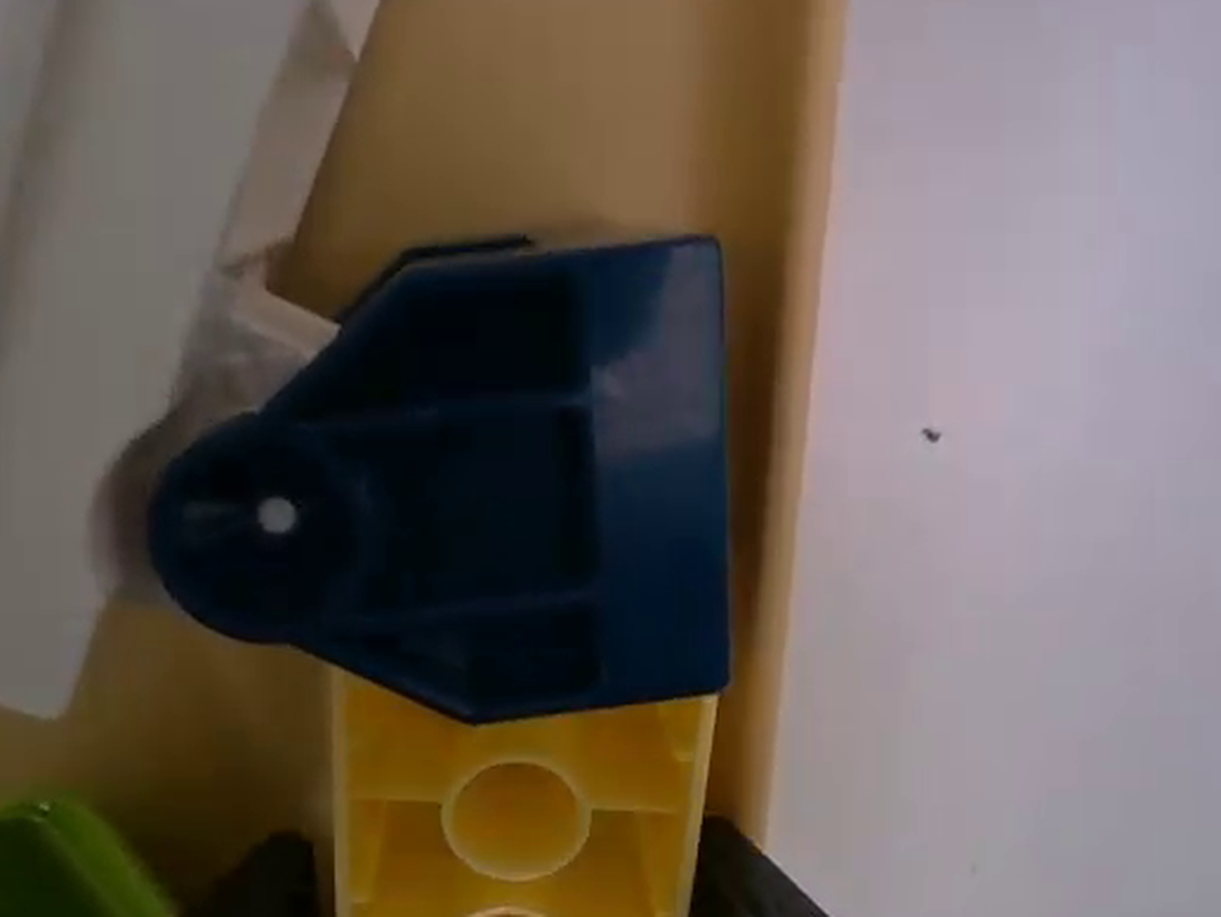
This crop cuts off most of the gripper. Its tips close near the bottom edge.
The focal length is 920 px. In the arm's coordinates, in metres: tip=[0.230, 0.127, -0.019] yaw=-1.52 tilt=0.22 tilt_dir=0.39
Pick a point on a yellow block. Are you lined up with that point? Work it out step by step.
Yellow block: at (512, 915)
Spot straight below the gripper: (501, 877)
Offset right in the picture ≈ 0.002 m
Offset up in the picture ≈ 0.003 m
Picture right, in the arm's axes = (cos(yaw), sin(yaw)) = (cos(-1.52), sin(-1.52)) = (0.051, -0.999)
Picture up, in the arm's axes = (-sin(yaw), cos(yaw)) = (0.999, 0.051)
Move = offset right × picture right + offset up × picture up = 0.002 × (0.051, -0.999) + 0.003 × (0.999, 0.051) = (0.003, -0.002) m
New position = tip + move = (0.230, 0.127) + (0.003, -0.002) = (0.233, 0.125) m
Distance to move = √(0.003² + (-0.002)²) = 0.004 m
Lined up (within 0.02 m)? 0.004 < 0.02, so yes
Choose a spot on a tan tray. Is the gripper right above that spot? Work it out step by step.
Tan tray: at (809, 225)
Spot straight below the gripper: (501, 877)
Offset right in the picture ≈ 0.029 m
Offset up in the picture ≈ 0.065 m
Picture right, in the arm's axes = (cos(yaw), sin(yaw)) = (cos(-1.52), sin(-1.52)) = (0.051, -0.999)
Picture up, in the arm's axes = (-sin(yaw), cos(yaw)) = (0.999, 0.051)
Move = offset right × picture right + offset up × picture up = 0.029 × (0.051, -0.999) + 0.065 × (0.999, 0.051) = (0.066, -0.026) m
New position = tip + move = (0.230, 0.127) + (0.066, -0.026) = (0.296, 0.101) m
Distance to move = √(0.066² + (-0.026)²) = 0.071 m
Lined up (within 0.02 m)? 0.071 ≥ 0.02, so no
